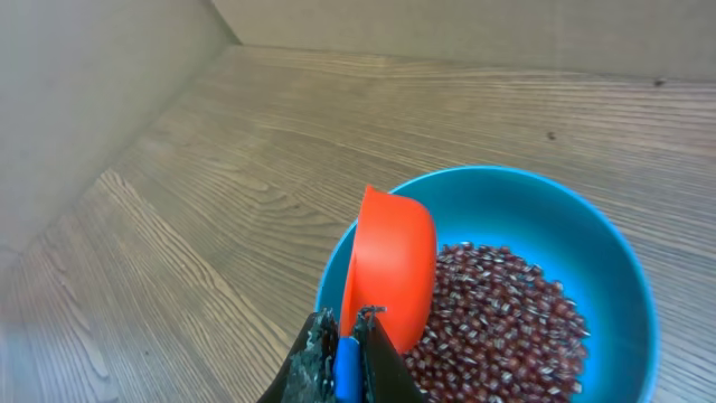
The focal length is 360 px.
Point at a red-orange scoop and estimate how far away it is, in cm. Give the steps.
Pixel: (392, 269)
Edge pixels: (350, 263), (434, 279)
Size in pixels = sqrt((434 - 350)^2 + (279 - 263)^2) = 86 px
Actual size: about 2.9 cm
Depth = focal length * actual size / size in pixels = 360 * 2.9 / 86 = 12.1 cm
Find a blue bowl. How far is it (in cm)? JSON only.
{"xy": [496, 206], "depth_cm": 23.7}
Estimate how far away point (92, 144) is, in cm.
73.7
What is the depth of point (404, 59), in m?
0.505
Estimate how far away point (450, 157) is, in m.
0.375
